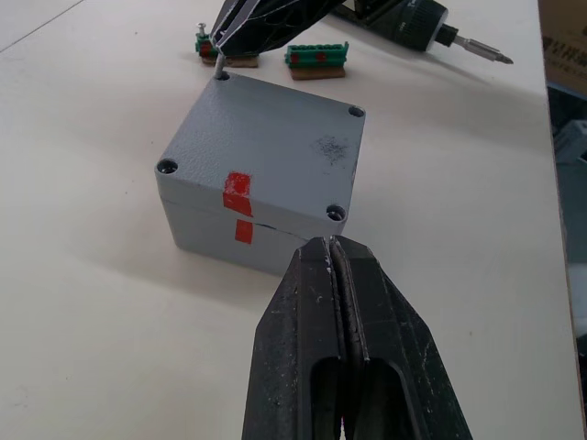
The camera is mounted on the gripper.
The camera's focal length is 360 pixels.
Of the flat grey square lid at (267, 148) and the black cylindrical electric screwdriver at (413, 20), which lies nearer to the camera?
The flat grey square lid
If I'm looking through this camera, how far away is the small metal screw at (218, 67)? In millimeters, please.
Approximately 169 millimetres
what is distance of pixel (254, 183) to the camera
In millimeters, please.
Approximately 137 millimetres
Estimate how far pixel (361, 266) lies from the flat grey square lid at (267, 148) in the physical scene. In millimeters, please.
Approximately 87 millimetres
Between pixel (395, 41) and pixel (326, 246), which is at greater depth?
Pixel (395, 41)
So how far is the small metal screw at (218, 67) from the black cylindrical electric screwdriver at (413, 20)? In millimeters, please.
Approximately 189 millimetres
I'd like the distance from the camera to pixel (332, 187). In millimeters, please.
Approximately 142 millimetres
